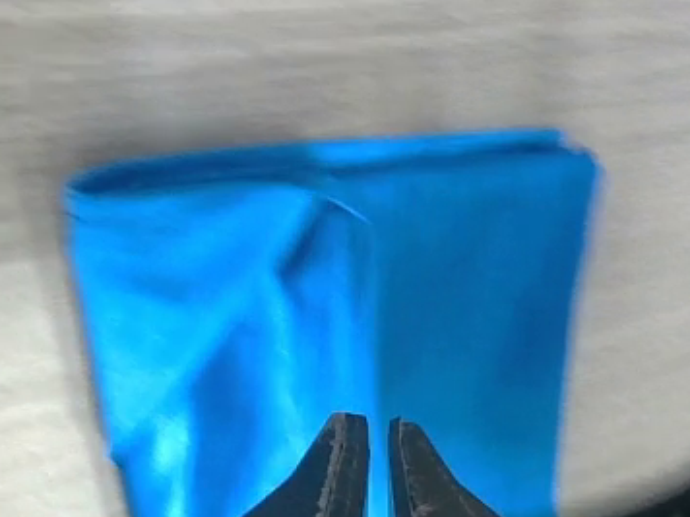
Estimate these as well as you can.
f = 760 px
[request] What distance separates pixel (681, 161) from the camera (centimeters)? A rough figure will do. Answer in JSON.
[reply] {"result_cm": 29}
[request] i need the depth for pixel (621, 355)
Give it in centimeters. A rough figure will do. Answer in JSON.
[reply] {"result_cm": 31}
[request] Please verify whether the lens is less than 60 centimetres from pixel (601, 241). Answer in JSON.
[reply] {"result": true}
[request] Tell me how far into the scene pixel (429, 95) sits, measured from the camera. Give it in centimeters. A rough figure will do. Answer in JSON.
[reply] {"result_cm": 23}
[request] How much is the distance from pixel (681, 161) to pixel (429, 95) (centimeters)? A rough figure will do. Answer in JSON.
[reply] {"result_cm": 12}
[request] How far does the camera sit from pixel (41, 308) (centimeters)? A rough figure will do. Answer in JSON.
[reply] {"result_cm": 20}
